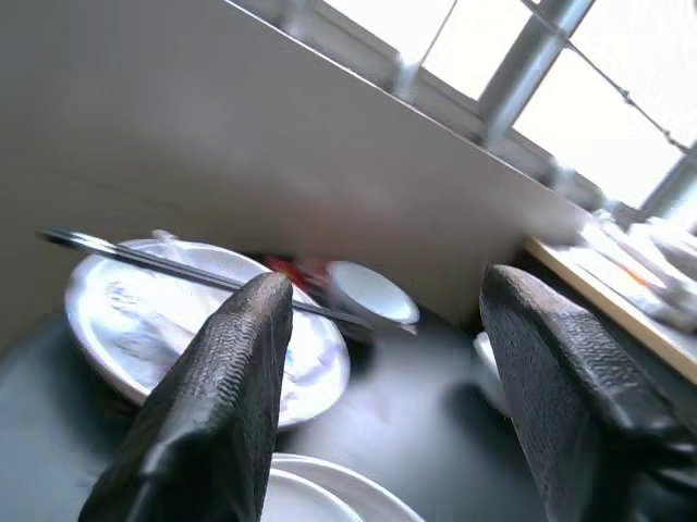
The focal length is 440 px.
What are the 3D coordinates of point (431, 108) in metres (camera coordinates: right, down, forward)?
(0.122, -0.218, 0.649)

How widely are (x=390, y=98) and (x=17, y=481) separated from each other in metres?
0.477

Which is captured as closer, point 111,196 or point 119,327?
point 119,327

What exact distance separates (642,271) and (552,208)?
0.585 feet

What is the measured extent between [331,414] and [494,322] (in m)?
0.306

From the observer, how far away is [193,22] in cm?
41.1

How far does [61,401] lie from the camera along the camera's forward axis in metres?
0.253

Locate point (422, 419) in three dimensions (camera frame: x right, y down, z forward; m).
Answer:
(0.072, 0.160, 0.433)

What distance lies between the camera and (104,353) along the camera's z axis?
0.865ft

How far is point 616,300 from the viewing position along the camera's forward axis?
656 mm

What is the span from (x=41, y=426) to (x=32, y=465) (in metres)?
0.023

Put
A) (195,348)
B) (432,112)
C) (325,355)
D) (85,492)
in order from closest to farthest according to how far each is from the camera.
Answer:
(195,348), (85,492), (325,355), (432,112)

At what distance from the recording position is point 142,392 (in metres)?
0.247

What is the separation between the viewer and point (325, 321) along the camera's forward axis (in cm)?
40.9

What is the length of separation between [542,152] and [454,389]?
1.647 feet

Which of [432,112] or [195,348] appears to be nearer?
[195,348]

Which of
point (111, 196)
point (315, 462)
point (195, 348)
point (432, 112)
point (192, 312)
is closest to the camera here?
point (195, 348)

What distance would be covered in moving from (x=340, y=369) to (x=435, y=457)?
125mm

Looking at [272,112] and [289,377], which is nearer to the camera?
[289,377]

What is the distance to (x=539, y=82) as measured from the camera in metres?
0.693

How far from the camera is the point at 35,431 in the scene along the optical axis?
0.766ft

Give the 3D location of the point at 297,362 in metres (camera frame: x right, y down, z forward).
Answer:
(-0.044, 0.092, 0.383)

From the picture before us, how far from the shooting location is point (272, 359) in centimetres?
7.9
